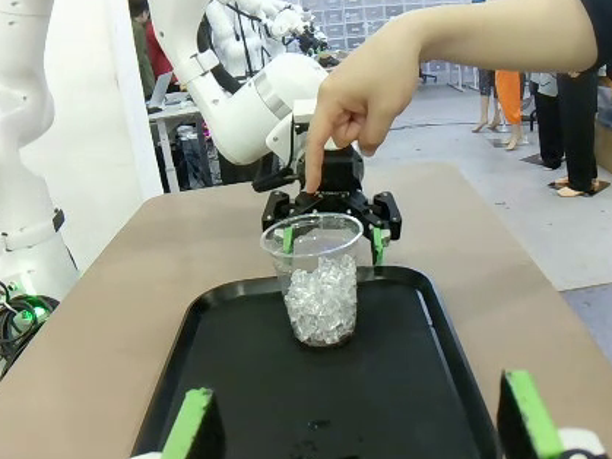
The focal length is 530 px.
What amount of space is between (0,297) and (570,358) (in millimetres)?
824

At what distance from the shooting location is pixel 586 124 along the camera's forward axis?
9.515 feet

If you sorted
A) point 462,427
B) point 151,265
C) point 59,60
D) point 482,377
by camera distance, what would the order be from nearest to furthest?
point 462,427 → point 482,377 → point 151,265 → point 59,60

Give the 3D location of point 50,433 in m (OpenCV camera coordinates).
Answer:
(-0.216, 0.172, 0.392)

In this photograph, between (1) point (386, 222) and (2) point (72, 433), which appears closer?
(2) point (72, 433)

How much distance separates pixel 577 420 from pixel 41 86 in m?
0.877

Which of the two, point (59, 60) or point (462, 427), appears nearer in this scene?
point (462, 427)

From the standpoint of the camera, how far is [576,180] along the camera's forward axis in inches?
118.86

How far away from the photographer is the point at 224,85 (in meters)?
0.687

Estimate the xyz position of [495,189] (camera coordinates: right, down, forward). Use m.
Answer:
(1.210, -0.255, 3.244)

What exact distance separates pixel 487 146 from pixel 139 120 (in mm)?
3025

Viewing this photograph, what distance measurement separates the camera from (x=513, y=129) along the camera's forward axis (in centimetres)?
410.1

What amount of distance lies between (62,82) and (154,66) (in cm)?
189.1

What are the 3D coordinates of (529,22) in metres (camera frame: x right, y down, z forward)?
(0.194, -0.180, 0.412)

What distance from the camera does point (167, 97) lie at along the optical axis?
133.54 inches

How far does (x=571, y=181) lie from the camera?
3.045 m

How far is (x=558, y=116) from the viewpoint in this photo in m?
3.363

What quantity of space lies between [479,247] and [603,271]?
6.393ft

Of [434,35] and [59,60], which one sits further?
[59,60]

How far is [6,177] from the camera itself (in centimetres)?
74.9

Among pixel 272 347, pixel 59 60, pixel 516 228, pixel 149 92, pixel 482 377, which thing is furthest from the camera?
pixel 149 92

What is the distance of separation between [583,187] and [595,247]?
0.787 m

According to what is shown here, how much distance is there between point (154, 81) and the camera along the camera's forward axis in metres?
3.483
